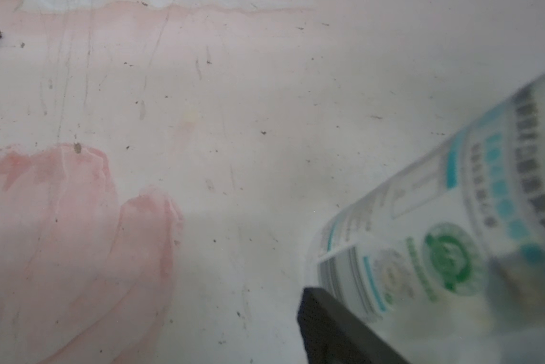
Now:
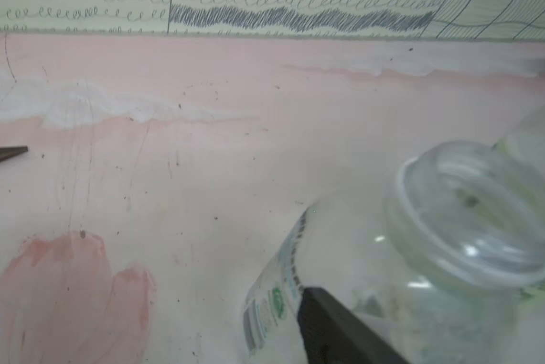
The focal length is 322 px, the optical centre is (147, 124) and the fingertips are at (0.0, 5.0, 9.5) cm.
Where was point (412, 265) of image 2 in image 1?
out of view
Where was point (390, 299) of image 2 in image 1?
out of view
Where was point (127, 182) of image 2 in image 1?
[139, 82]
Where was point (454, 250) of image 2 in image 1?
out of view
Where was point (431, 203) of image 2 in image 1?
out of view
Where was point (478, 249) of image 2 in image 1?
out of view
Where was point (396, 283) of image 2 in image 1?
out of view
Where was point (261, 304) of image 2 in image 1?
[379, 260]
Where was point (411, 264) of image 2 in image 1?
out of view
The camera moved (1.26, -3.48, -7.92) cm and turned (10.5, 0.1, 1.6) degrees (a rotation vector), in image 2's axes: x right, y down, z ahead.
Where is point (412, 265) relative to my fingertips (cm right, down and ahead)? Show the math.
Match in image 1: out of view, so can't triangulate
Depth ≈ 10.0 cm
Right of the camera ≈ 8.3 cm
Down from the camera ≈ 4.1 cm
Offset = (right, down, depth) - fingertips = (8.3, 4.1, 10.0) - (0.0, 5.0, 9.5) = (8.3, -0.9, 0.5) cm
Between the fingers? no
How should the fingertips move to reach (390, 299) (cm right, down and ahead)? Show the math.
Match in image 1: out of view, so can't triangulate
Depth ≈ 10.7 cm
Right of the camera ≈ 8.1 cm
Down from the camera ≈ 5.5 cm
Offset = (right, down, depth) - fingertips = (8.1, 5.5, 10.7) - (0.0, 5.0, 9.5) = (8.1, 0.5, 1.2) cm
Between the fingers? no
